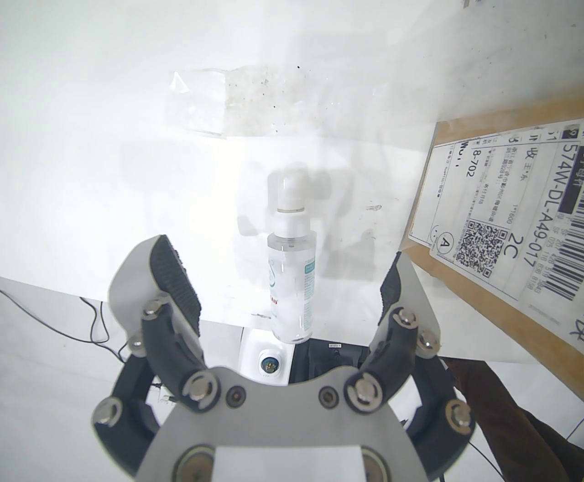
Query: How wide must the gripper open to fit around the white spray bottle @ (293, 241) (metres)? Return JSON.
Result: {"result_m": 0.036}
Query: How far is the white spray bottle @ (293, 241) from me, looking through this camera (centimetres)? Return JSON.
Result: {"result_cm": 16.7}
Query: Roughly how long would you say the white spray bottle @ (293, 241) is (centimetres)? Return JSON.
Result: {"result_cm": 15.0}
